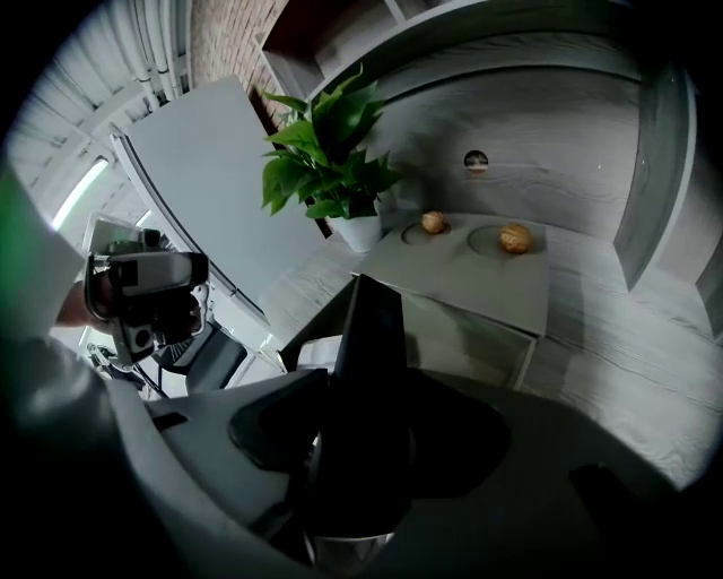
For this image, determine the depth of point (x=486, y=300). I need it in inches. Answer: Roughly 5.6 inches.
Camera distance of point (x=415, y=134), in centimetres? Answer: The depth is 28.8 centimetres.
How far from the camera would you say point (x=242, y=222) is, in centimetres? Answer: About 59.2 centimetres.
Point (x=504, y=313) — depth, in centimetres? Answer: I'd estimate 12.6 centimetres.
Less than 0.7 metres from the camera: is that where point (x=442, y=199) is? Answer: Yes.
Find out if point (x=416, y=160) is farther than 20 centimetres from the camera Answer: Yes.
